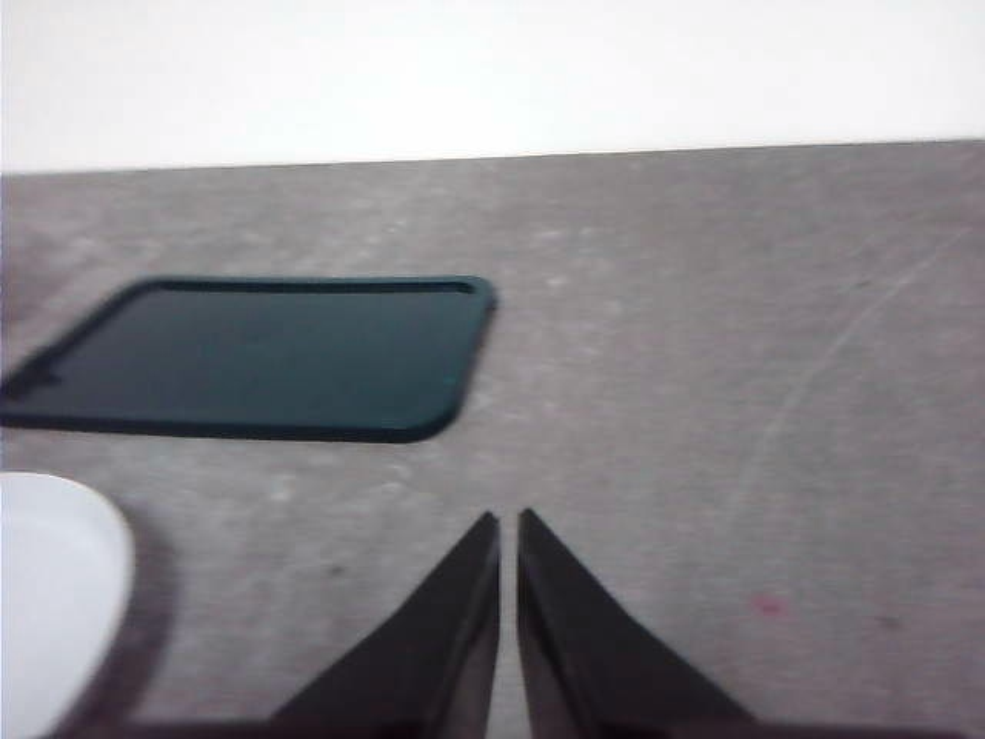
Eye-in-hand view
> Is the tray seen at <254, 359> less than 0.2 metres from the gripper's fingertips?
no
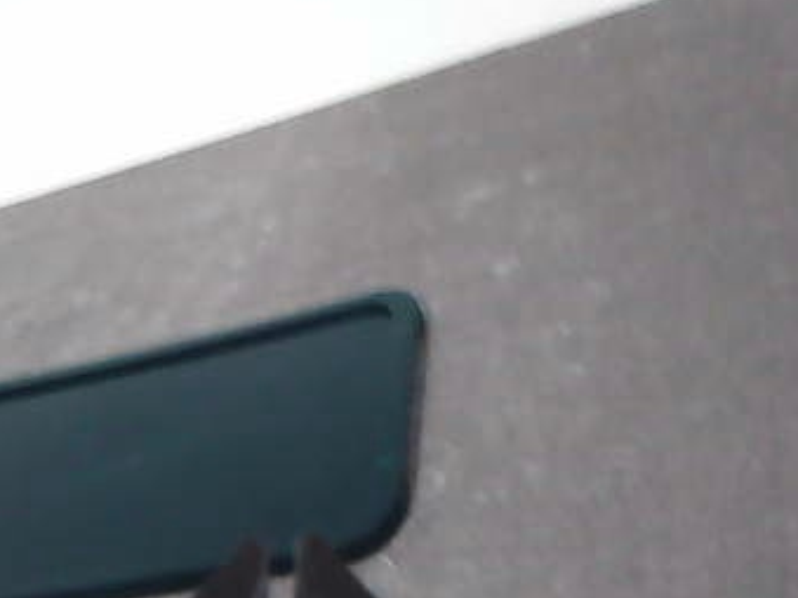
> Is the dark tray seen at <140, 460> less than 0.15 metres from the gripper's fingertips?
no
